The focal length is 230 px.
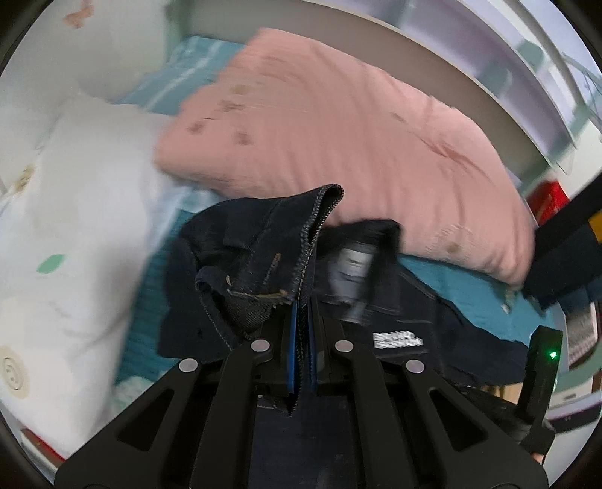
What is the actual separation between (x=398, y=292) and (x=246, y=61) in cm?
59.6

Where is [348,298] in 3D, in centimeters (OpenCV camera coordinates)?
(8.8, 9.6, 40.1)

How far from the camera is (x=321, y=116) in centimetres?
34.1

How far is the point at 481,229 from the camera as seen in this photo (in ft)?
1.21

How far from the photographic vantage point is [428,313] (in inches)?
16.90

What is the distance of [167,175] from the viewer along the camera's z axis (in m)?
0.35

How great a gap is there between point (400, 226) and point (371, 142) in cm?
15.2

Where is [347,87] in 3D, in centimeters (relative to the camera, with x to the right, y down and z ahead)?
(10.0, -32.6, 38.9)

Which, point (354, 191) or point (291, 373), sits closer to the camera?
point (291, 373)

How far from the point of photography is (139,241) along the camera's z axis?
304 millimetres

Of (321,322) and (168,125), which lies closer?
(321,322)

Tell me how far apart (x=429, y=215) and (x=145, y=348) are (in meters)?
0.50

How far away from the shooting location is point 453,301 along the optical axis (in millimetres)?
469

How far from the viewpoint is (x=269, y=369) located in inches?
2.67

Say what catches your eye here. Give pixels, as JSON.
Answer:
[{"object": "white pillow", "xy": [75, 211]}]

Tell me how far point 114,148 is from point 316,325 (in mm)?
446

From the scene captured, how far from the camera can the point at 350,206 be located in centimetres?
35.2
